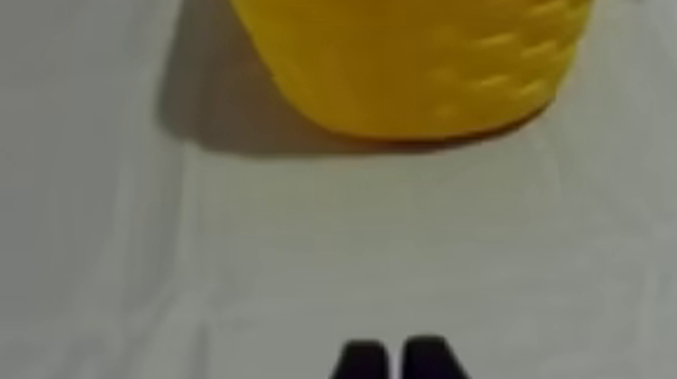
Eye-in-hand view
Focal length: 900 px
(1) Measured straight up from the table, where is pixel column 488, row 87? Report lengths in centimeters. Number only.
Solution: 3.1
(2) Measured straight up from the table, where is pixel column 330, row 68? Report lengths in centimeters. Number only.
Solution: 5.0
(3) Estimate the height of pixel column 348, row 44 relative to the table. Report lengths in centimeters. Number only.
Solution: 6.7
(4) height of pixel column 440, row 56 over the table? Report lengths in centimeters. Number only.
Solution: 5.6
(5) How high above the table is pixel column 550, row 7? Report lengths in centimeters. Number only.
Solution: 7.1
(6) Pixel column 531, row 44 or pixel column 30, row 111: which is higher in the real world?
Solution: pixel column 531, row 44
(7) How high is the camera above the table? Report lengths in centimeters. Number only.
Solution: 28.6
